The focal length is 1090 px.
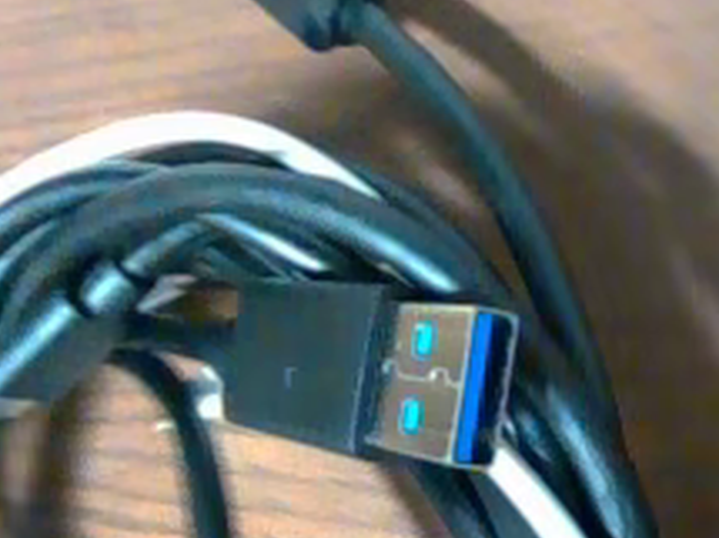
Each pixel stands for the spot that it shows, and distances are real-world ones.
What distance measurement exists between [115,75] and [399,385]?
9.2cm

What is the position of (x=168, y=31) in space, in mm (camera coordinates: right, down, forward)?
(-26, -34, 170)

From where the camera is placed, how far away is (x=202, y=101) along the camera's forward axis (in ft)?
0.534

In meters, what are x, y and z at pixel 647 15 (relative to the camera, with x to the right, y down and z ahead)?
(0.032, -0.029, 0.121)

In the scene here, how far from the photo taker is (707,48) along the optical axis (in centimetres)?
11.6

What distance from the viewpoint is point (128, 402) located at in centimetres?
16.0

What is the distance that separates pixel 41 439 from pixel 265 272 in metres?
0.064

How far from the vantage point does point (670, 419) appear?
10.9 centimetres

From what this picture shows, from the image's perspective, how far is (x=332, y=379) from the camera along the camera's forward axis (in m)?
0.108

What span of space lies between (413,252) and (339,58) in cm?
4.9

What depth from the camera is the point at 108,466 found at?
0.160 metres

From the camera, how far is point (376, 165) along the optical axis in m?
0.141

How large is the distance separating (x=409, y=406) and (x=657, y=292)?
1.25 inches

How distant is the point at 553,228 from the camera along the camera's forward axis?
0.123 meters

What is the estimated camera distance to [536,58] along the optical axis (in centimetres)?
12.9

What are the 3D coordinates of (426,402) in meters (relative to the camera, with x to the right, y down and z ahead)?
(0.006, 0.012, 0.099)

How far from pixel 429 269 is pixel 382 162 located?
0.121 feet

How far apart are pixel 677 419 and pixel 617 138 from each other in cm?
3.3
